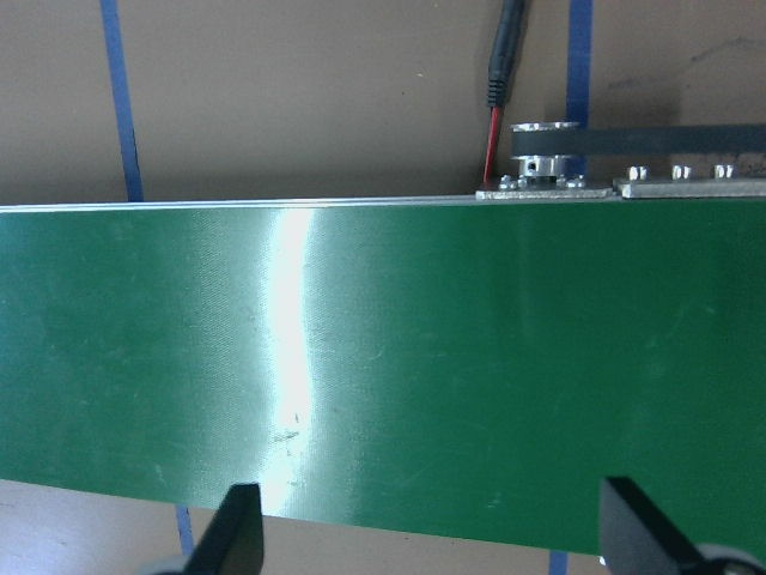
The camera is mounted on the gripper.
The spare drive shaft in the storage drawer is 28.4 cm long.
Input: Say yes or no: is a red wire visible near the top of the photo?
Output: Yes, it is
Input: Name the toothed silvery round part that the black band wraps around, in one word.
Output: Pulley
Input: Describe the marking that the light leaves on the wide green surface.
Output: A bright, whitish glare streak
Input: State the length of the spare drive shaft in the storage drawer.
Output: 28.4 cm
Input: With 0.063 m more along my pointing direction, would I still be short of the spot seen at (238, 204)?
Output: Yes.
